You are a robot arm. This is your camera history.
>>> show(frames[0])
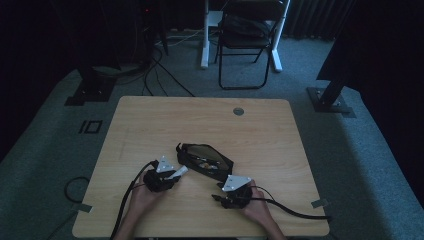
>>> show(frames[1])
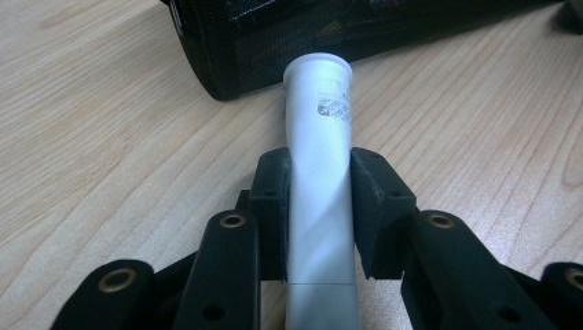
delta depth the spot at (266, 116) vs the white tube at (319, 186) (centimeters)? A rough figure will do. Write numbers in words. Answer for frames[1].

four centimetres

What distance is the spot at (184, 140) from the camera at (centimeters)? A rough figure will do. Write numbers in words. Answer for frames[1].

twelve centimetres

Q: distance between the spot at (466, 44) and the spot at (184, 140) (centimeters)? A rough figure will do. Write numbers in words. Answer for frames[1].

fourteen centimetres

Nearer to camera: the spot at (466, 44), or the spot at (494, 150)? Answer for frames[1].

the spot at (494, 150)

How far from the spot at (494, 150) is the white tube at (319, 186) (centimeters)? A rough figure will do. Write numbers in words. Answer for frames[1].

eight centimetres

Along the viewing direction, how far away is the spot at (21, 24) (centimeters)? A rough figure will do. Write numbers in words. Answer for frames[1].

fifteen centimetres

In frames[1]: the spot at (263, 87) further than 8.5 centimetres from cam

yes

